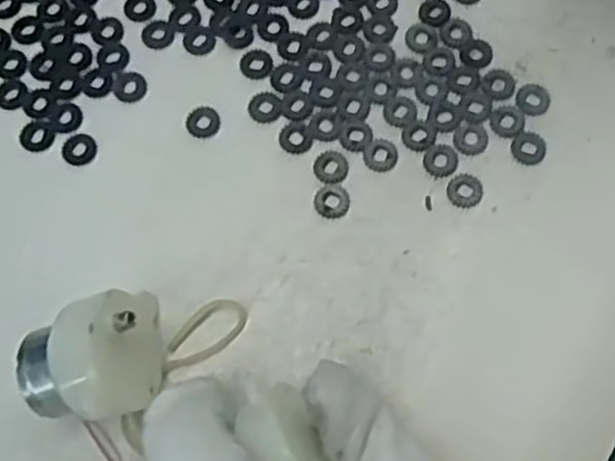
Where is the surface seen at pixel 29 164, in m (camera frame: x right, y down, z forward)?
(-0.087, -0.021, 0.251)

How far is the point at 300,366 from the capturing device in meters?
0.225

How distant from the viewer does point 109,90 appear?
0.256m

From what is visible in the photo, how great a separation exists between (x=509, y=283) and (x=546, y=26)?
8.7cm

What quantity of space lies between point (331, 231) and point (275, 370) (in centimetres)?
4.3

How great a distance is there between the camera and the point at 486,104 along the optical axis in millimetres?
239

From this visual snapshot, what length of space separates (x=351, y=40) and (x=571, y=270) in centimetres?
10.2

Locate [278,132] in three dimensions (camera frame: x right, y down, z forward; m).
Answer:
(-0.009, -0.031, 0.246)

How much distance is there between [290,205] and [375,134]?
3.5 cm

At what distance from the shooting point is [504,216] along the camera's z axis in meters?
0.229

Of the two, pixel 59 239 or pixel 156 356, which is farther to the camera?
pixel 59 239

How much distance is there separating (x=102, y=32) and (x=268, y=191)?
0.265 feet

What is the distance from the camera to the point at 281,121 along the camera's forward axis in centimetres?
24.6

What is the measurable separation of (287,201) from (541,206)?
0.254 ft

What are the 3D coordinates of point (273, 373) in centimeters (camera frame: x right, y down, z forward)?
(-0.9, 4.0, 22.6)

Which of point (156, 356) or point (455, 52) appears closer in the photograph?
point (156, 356)

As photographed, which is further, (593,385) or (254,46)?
(254,46)

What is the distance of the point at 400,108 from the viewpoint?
24.3cm

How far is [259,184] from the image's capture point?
24.2cm

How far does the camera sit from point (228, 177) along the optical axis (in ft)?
0.800

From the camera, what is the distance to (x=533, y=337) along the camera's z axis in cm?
22.1
